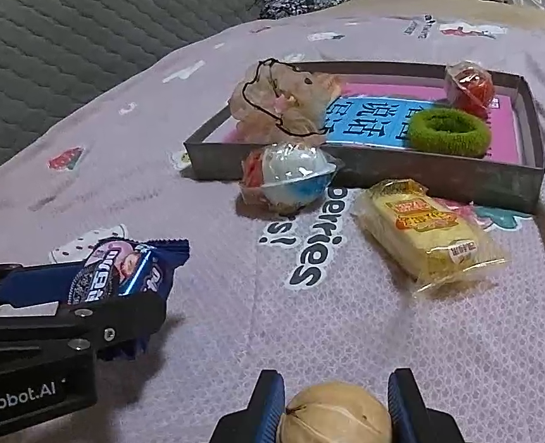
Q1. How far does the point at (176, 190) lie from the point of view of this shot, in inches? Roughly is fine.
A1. Its depth is about 14 inches.

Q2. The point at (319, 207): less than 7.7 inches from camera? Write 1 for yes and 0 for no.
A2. 0

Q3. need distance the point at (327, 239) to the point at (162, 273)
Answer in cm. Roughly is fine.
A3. approx 11 centimeters

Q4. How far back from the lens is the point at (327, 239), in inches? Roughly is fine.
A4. Somewhere near 10 inches.

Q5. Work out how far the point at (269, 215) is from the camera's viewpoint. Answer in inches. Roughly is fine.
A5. Maybe 11 inches.

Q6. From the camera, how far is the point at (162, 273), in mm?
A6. The point at (162, 273) sits about 179 millimeters away.

